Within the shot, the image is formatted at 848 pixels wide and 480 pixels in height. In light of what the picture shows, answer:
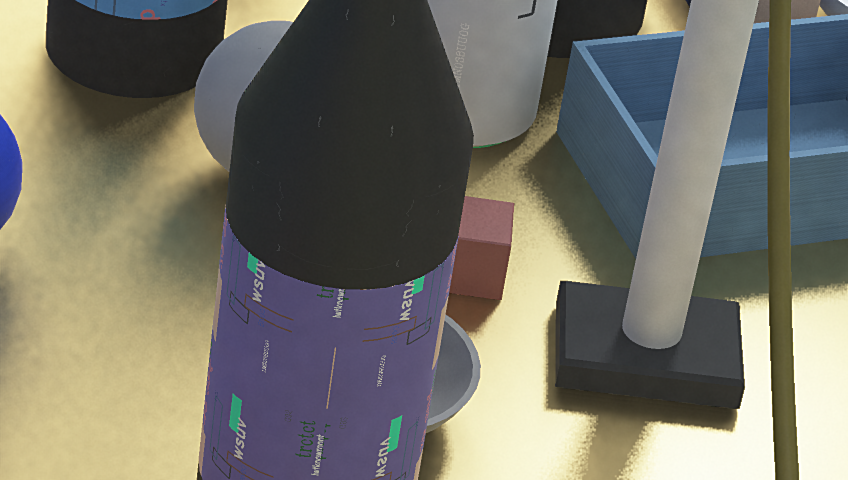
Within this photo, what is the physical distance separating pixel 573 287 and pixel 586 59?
0.117 metres

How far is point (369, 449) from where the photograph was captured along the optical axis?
100.5 centimetres

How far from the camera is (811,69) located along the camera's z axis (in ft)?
4.341

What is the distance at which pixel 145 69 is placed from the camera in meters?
1.273

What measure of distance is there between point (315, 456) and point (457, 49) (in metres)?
0.290

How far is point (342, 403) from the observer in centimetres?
98.8

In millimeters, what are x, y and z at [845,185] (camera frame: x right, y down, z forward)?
(172, -22, 1246)

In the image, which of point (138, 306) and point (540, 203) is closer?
point (138, 306)

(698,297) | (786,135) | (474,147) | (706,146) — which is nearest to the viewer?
(786,135)

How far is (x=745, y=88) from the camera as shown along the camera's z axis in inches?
51.84

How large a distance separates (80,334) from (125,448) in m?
0.065

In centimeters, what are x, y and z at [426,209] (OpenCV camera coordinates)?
(0.1, -0.9, 94.9)

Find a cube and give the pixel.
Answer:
(483, 248)

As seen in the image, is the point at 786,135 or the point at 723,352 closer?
the point at 786,135

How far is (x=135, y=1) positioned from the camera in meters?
1.251

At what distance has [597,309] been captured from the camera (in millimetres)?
1184

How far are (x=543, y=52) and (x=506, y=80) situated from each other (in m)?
0.022

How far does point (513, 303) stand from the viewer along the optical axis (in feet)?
3.951
